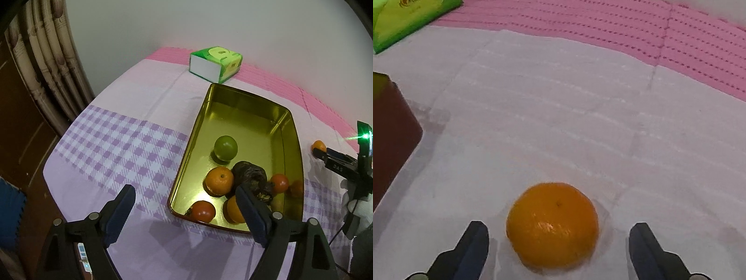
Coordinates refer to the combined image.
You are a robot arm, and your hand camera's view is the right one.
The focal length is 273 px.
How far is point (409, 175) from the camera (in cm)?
16.0
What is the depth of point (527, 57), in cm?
22.1
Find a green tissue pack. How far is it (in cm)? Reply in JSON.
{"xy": [408, 4], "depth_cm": 25.1}
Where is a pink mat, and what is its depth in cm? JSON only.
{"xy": [734, 41], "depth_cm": 23.2}
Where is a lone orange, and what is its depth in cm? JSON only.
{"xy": [552, 225], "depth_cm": 10.7}
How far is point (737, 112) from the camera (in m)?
0.177
